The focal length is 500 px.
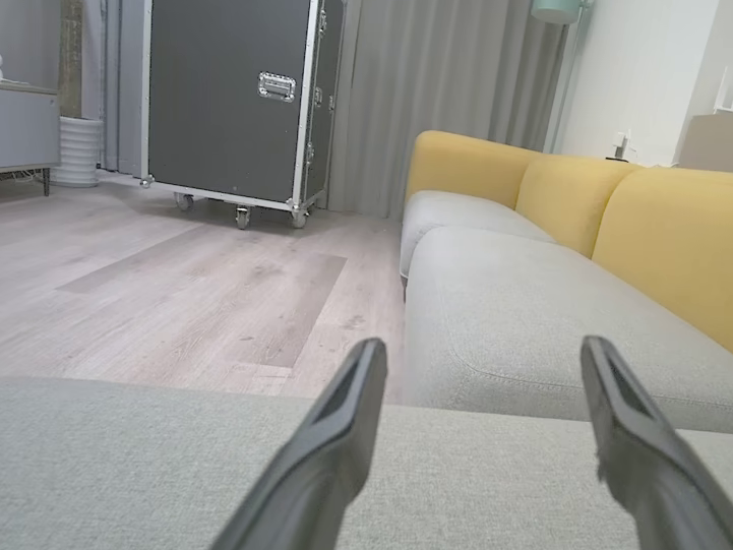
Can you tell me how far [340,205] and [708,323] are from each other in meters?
3.045

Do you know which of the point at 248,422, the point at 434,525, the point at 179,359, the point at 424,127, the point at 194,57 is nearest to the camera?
the point at 434,525

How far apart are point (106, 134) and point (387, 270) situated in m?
2.414

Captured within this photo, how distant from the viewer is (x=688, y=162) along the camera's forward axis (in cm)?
164.5

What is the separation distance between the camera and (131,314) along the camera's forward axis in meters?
1.513

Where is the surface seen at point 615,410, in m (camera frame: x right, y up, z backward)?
(0.040, -0.022, -0.074)

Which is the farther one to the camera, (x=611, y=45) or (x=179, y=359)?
(x=611, y=45)

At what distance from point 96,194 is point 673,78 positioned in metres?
2.898

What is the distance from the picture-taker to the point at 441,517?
0.284 m

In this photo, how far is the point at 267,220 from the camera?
3.042 metres

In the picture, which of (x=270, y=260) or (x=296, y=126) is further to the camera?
(x=296, y=126)

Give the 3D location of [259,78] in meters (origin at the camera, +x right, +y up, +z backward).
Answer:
(-0.474, 0.902, -2.511)

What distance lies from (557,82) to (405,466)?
3.735 meters

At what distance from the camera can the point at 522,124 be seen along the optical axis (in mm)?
3556

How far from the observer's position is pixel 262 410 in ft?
1.370

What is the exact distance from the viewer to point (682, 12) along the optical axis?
1828 millimetres

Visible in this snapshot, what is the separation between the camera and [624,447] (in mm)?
70

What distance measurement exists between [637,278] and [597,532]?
1160 millimetres

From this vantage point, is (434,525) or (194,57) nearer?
(434,525)

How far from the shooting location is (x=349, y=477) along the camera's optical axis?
80mm

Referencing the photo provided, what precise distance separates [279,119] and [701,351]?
7.330ft

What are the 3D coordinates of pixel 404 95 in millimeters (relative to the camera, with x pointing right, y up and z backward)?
(270, 1249, -3570)

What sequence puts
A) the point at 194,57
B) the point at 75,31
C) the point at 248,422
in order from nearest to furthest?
the point at 248,422 < the point at 194,57 < the point at 75,31
